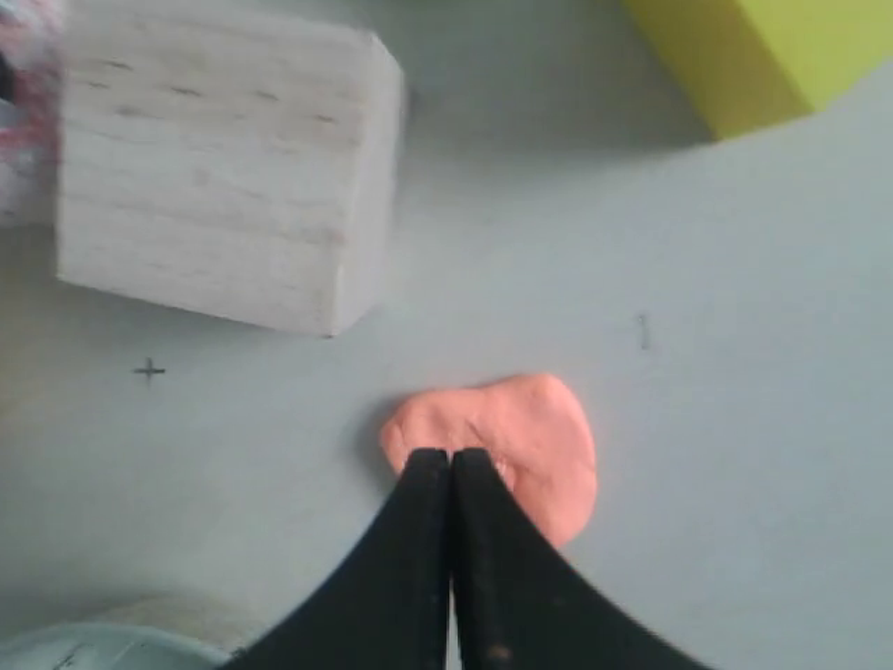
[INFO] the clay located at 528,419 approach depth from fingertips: 8cm
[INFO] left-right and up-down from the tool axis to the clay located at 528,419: right 2cm, down 3cm
